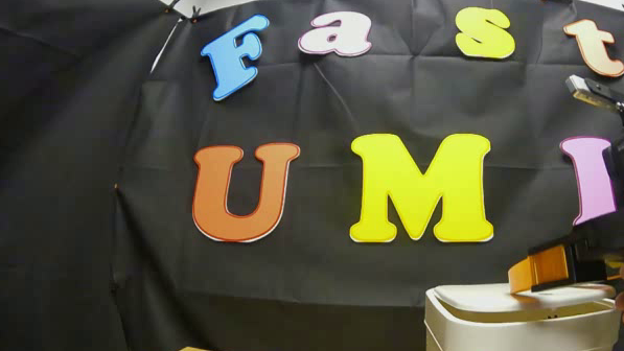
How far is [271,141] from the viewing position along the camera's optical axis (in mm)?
874

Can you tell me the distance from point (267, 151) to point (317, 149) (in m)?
0.132

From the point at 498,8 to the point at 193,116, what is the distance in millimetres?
988

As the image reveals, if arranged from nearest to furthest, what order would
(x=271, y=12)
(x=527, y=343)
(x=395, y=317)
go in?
(x=527, y=343), (x=395, y=317), (x=271, y=12)

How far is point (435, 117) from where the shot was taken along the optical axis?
0.779 m

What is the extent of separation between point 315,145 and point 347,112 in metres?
0.127

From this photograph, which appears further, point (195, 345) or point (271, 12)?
point (271, 12)

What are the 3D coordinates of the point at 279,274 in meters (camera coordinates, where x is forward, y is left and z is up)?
(0.743, 0.082, -0.255)

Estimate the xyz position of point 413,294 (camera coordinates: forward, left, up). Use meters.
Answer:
(0.657, -0.215, -0.292)

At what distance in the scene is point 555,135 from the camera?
66.6 cm

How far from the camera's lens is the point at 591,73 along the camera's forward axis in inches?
26.29

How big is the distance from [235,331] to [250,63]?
0.836 m

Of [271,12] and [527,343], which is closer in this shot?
[527,343]

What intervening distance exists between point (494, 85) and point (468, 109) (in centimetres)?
11.5

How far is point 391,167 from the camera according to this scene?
0.772 m

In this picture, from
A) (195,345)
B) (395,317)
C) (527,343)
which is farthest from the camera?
(195,345)

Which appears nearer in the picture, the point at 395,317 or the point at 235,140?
the point at 395,317

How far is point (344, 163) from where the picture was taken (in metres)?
0.804

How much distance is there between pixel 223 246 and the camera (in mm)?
793

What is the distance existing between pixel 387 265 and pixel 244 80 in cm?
70.1

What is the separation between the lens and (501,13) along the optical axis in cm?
80.6

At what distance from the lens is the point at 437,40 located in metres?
0.828

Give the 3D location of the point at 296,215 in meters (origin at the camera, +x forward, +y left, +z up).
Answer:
(0.790, 0.038, -0.107)
